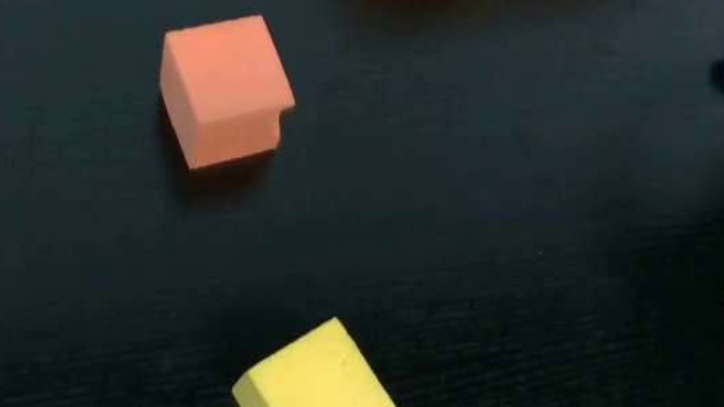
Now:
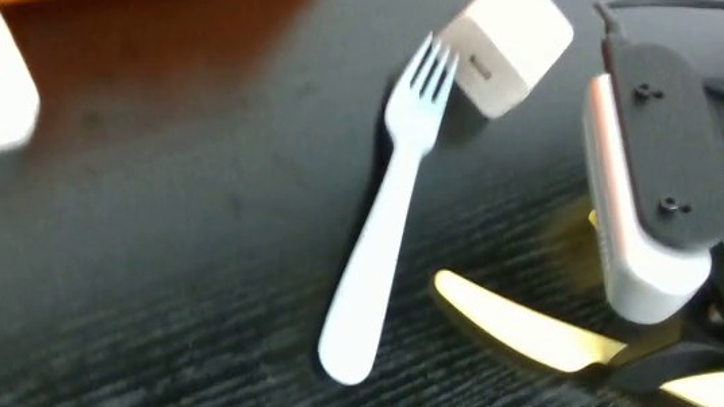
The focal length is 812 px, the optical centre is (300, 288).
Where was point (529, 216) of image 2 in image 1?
out of view
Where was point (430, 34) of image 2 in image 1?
out of view
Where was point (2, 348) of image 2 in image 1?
[454, 69]
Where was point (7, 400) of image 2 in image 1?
[454, 103]
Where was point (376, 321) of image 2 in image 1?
out of view
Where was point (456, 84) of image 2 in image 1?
out of view
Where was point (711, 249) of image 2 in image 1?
out of view
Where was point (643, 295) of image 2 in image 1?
out of view
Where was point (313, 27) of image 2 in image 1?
out of view
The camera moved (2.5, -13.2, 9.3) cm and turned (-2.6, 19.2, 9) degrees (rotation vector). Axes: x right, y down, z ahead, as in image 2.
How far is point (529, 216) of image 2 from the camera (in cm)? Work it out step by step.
Match in image 1: out of view, so can't triangulate
Depth by eye ≈ 39.7 cm
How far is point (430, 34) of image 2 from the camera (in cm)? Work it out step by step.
Match in image 1: out of view, so can't triangulate
Depth by eye ≈ 39.9 cm
